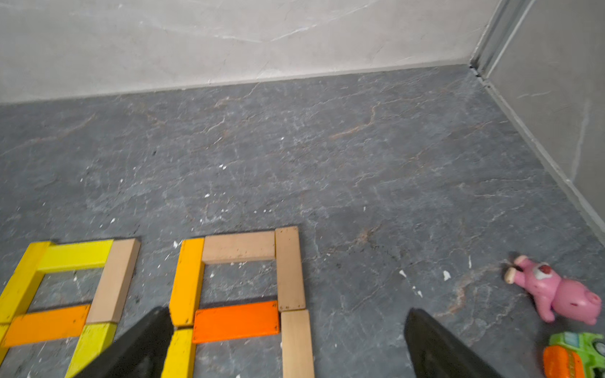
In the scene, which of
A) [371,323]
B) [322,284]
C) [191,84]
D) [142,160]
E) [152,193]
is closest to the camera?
[371,323]

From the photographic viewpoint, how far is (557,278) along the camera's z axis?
25.9 centimetres

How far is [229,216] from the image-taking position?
0.338 metres

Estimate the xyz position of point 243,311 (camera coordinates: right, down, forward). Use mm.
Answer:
(-64, 121, 260)

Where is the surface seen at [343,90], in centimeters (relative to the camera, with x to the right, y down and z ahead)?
(8.0, -18.1, 47.9)

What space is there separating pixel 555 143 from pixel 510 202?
0.169 m

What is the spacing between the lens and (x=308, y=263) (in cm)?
30.0

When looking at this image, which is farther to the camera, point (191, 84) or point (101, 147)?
point (191, 84)

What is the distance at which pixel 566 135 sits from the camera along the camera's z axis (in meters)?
0.397

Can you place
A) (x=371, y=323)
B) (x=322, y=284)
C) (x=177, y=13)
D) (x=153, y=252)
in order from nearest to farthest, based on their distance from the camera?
(x=371, y=323) → (x=322, y=284) → (x=153, y=252) → (x=177, y=13)

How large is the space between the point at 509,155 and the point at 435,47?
10.06 inches

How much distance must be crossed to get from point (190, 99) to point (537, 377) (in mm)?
608

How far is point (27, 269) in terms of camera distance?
0.292 meters

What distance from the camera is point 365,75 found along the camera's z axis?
50.4 centimetres

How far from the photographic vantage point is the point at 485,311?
10.61 inches

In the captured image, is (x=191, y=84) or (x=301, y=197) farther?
(x=191, y=84)

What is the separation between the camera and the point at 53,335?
25.3 cm

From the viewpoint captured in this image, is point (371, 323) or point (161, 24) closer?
point (371, 323)

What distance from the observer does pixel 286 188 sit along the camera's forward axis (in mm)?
360

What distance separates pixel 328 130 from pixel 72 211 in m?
0.414

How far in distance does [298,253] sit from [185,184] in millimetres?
207

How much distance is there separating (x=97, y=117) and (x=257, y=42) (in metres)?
0.348

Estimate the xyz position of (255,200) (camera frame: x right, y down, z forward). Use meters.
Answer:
(-0.069, 0.015, 0.351)
